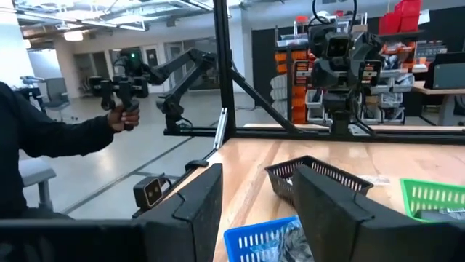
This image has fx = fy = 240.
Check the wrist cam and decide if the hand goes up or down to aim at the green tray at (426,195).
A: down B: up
A
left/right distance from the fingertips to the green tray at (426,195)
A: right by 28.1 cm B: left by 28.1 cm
A
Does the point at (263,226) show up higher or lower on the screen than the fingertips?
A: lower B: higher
A
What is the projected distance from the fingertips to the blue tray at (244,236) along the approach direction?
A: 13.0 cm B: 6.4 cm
A
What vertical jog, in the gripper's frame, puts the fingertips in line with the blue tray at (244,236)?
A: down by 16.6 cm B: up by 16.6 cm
A
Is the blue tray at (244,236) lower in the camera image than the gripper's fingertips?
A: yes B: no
A
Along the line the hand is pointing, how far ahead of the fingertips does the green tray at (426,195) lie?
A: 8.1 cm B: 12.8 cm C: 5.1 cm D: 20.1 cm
D
